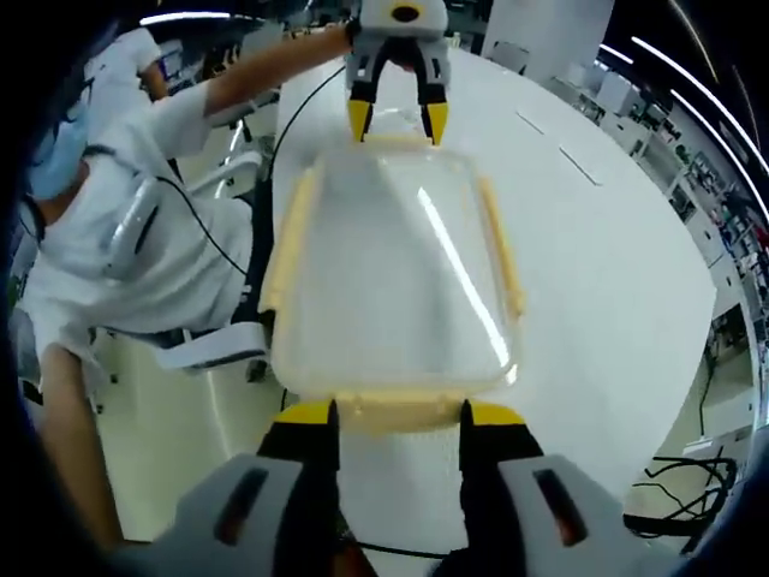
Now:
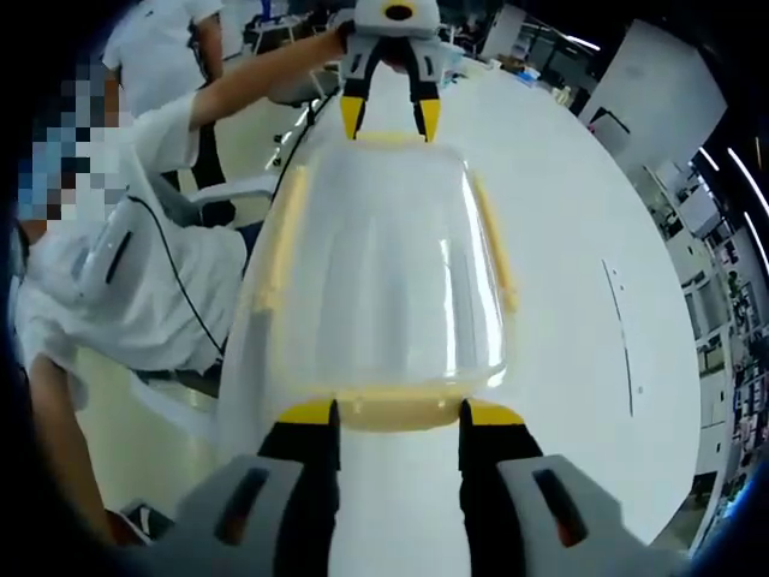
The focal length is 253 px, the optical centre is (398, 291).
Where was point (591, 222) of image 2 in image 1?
[497, 99]
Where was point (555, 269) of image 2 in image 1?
[476, 115]
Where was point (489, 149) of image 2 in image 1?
[405, 79]
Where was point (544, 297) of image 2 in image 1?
[474, 125]
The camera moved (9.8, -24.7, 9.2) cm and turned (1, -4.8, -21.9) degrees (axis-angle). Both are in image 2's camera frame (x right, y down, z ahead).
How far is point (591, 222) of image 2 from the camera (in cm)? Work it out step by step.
In image 1: (497, 99)
Lens distortion: too large to triangulate
Depth by eye ≈ 42.0 cm
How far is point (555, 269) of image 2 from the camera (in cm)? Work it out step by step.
In image 1: (476, 115)
Lens distortion: too large to triangulate
Depth by eye ≈ 32.9 cm
